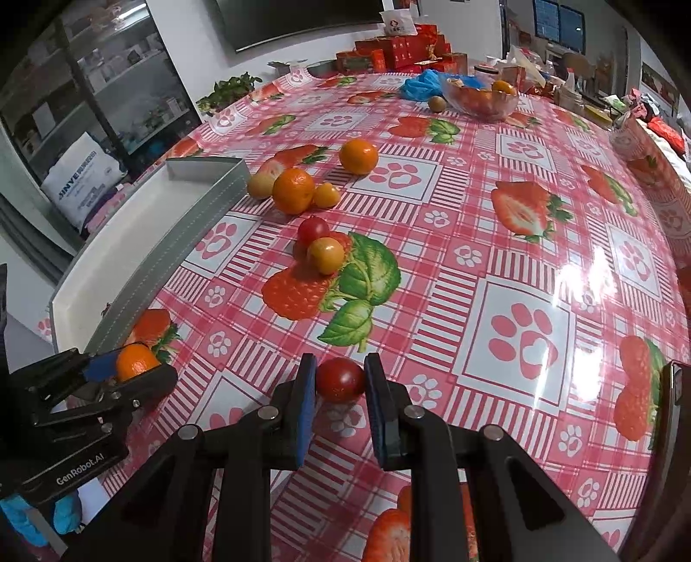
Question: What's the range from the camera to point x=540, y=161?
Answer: About 20.6 centimeters.

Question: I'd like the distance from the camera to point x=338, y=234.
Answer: About 19.4 centimeters.

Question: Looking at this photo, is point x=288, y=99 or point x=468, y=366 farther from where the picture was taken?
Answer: Point x=288, y=99.

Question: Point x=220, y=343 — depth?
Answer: About 16.4 centimeters.

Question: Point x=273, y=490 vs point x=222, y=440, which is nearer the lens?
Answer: Point x=222, y=440.

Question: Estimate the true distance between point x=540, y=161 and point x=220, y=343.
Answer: About 36.0 centimeters.

